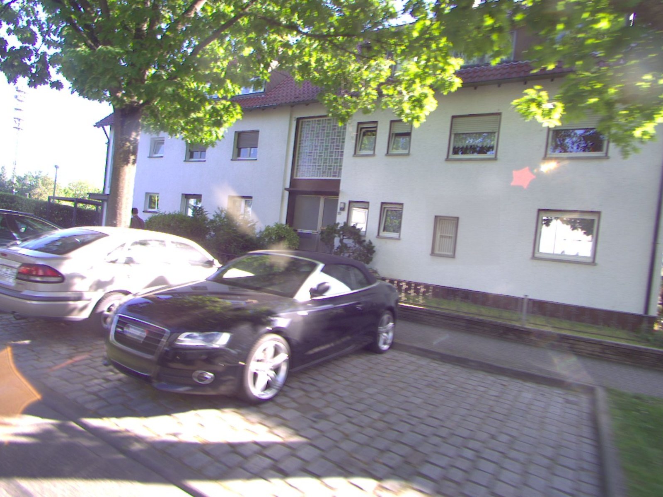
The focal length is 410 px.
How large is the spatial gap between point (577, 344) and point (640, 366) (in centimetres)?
90

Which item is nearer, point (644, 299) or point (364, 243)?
point (644, 299)

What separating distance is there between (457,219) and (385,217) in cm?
254

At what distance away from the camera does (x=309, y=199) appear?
16.7 meters

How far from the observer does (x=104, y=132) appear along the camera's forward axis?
901 inches

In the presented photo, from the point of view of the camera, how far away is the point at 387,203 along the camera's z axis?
47.3 ft

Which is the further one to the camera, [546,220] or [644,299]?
[546,220]

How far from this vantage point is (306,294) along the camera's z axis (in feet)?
15.0

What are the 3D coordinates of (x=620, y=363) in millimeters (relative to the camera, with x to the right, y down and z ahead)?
(4733, 1811, 6701)

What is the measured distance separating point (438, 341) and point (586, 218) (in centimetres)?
730

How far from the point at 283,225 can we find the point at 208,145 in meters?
6.89

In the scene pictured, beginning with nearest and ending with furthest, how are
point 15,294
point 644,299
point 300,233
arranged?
point 15,294 → point 644,299 → point 300,233

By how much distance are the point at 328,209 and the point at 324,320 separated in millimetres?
11721

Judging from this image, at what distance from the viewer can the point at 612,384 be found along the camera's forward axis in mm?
5402

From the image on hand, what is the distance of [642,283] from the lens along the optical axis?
1066 centimetres

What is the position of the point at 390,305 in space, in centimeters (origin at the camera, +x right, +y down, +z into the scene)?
(89, 84, 618)

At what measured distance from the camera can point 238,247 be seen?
45.4ft

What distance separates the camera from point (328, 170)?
16130mm

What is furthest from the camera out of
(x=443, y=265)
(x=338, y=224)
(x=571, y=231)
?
(x=338, y=224)

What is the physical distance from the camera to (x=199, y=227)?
1212 centimetres

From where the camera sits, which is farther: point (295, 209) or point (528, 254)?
point (295, 209)

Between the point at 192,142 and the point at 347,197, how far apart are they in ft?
22.2

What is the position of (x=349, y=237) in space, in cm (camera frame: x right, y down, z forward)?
(64, -36, 1429)
